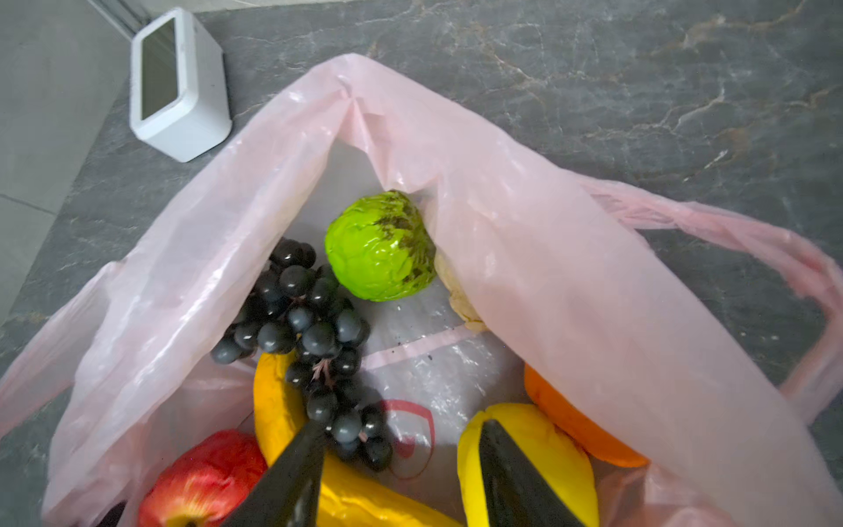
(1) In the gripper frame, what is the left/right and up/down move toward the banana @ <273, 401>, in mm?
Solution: Left: 84 mm, then down: 78 mm.
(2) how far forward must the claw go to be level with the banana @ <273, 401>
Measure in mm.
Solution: 77 mm.
